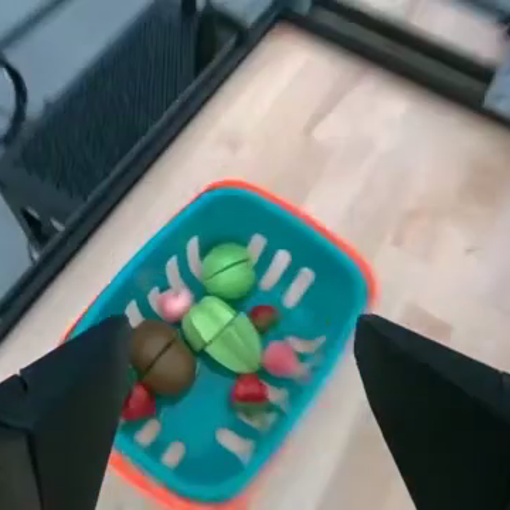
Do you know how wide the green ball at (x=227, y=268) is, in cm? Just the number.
4.5
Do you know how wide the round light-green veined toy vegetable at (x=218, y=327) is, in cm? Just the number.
3.9
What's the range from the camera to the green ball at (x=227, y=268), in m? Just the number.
0.394
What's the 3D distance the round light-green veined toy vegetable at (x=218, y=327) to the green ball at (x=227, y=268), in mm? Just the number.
56
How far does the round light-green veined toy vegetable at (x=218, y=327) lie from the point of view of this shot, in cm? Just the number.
36.4
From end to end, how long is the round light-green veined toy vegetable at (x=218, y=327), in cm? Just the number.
6.8
